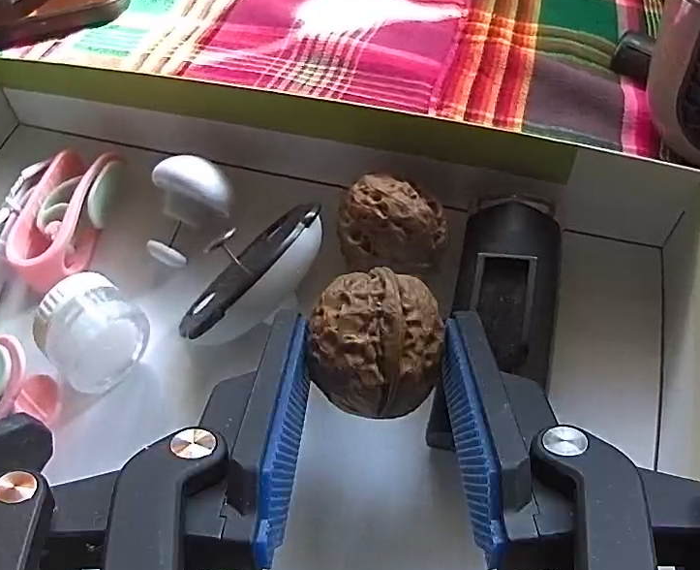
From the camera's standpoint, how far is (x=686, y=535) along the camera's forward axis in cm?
6.8

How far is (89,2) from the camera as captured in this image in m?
0.233

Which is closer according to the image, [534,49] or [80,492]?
[80,492]

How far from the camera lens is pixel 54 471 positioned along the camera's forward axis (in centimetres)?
13.9

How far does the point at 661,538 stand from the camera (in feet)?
0.228

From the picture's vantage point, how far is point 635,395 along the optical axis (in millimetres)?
141

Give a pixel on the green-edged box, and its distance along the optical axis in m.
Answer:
(694, 264), 0.134 m

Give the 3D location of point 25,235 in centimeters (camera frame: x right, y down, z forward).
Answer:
(-9.8, -1.1, 16.1)

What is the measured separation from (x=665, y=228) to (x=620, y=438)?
61 mm

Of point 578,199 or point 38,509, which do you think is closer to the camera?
point 38,509

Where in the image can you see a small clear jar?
(91, 325)

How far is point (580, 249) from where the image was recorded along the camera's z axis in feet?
0.534

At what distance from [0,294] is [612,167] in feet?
0.601

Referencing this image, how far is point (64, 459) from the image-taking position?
0.141 metres

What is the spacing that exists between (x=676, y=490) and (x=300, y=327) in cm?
7.4

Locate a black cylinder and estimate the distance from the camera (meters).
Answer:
(512,276), 0.138 meters

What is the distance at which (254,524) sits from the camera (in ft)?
0.246

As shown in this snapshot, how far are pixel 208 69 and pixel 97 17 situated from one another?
0.076 metres

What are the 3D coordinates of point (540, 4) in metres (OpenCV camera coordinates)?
(0.085, -0.122, 0.233)

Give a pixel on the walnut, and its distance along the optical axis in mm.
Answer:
(370,340), 110 mm

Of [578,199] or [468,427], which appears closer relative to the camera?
[468,427]
